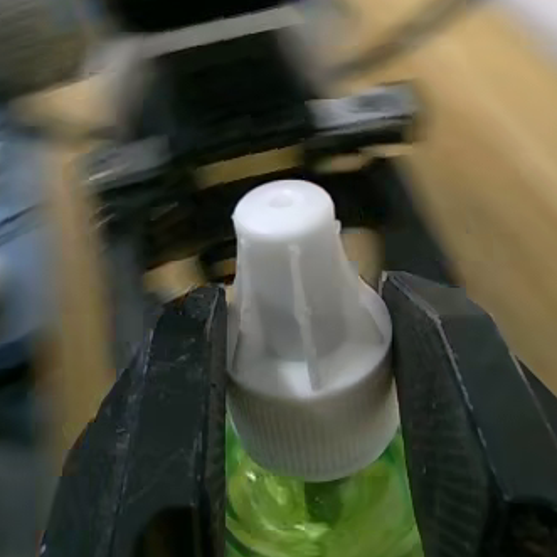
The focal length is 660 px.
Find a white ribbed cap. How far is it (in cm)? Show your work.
Position in the image: (312, 397)
Endpoints: (313, 185), (313, 480)
Span in the image = 480 - 185 = 295 px
Actual span ≈ 4.2 cm
Depth = focal length × actual span / span in the image = 660 × 4.2 / 295 = 9.4 cm
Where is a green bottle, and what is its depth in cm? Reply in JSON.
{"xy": [323, 546], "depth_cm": 10.2}
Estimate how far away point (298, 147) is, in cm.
15.3
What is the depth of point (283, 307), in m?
0.087
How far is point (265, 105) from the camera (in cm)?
15.5
